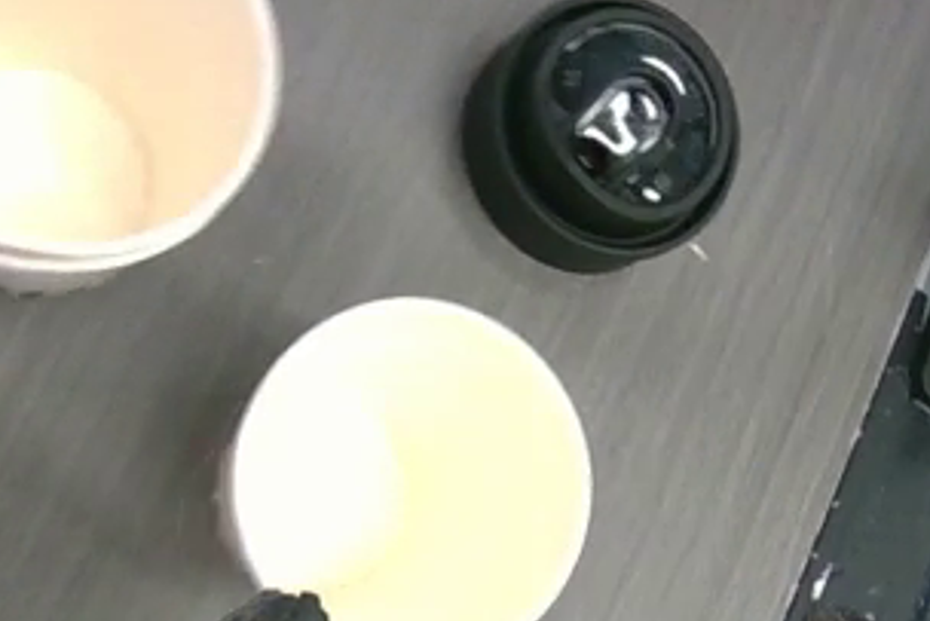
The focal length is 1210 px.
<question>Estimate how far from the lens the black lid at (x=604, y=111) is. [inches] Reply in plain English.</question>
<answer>About 15.2 inches.</answer>
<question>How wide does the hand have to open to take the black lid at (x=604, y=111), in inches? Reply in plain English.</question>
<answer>About 3.7 inches.</answer>
